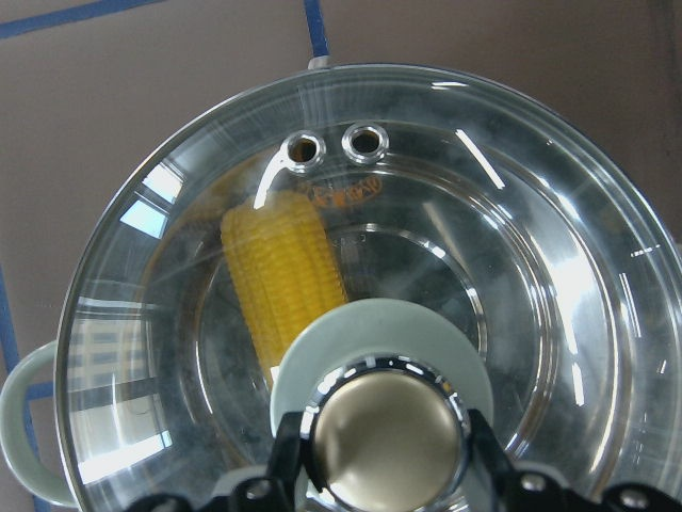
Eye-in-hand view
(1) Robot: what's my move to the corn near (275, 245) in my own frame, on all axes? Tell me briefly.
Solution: I'd say 43 millimetres left, 57 millimetres up and 68 millimetres forward.
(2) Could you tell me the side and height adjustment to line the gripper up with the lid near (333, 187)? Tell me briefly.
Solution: Translate 17 millimetres left and 84 millimetres up.
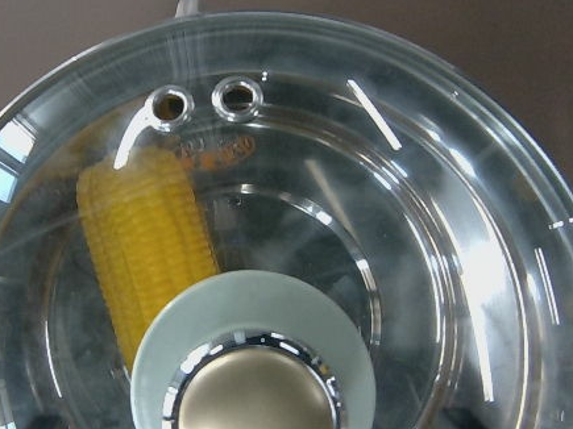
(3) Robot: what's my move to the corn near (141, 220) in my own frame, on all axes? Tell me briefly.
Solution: I'd say 36 millimetres left, 42 millimetres up and 90 millimetres forward.
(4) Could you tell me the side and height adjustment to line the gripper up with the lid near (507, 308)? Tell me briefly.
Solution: Translate 102 millimetres right and 12 millimetres up.
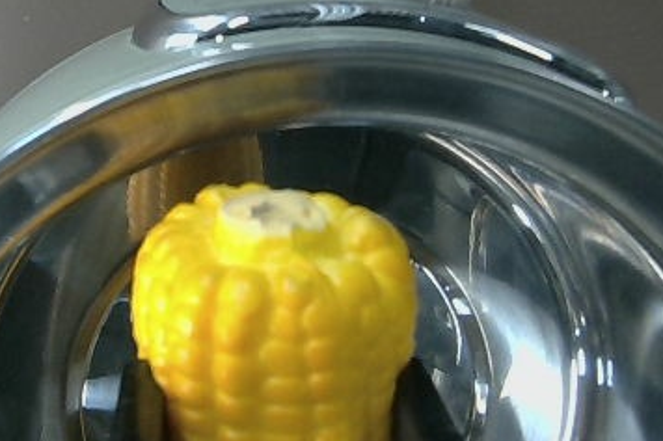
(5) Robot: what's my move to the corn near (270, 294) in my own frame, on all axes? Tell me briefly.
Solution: I'd say 2 millimetres left, 28 millimetres up and 18 millimetres back.
